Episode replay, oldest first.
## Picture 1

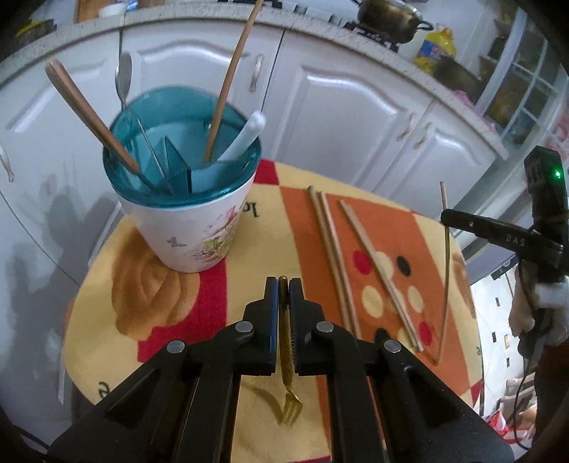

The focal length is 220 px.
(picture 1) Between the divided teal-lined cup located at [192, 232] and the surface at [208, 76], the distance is 51.6cm.
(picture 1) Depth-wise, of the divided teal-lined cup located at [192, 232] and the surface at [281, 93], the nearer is the divided teal-lined cup located at [192, 232].
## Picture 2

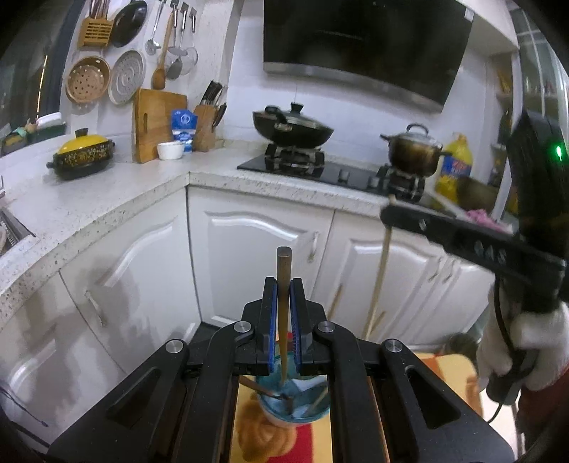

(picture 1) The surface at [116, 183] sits 10.3cm from the camera.
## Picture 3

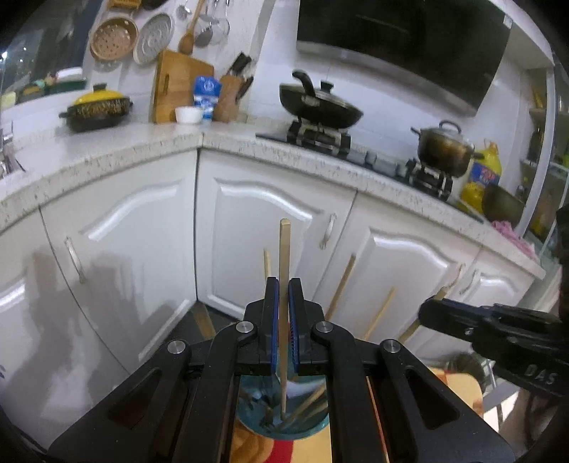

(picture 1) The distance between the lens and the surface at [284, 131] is 58.0cm.
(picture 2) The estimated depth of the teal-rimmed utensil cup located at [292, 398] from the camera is 24.6cm.
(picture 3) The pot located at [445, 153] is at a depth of 56.1cm.
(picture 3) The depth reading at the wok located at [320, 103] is 57.1cm.
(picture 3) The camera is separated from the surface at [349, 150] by 74.0cm.
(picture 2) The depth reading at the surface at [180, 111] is 72.2cm.
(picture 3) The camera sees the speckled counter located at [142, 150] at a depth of 34.5cm.
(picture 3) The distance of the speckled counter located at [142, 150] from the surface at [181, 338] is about 72.7cm.
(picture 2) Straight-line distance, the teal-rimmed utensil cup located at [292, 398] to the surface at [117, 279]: 42.4cm.
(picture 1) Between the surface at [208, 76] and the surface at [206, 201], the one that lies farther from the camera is the surface at [208, 76].
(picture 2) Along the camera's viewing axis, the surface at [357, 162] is 103.6cm out.
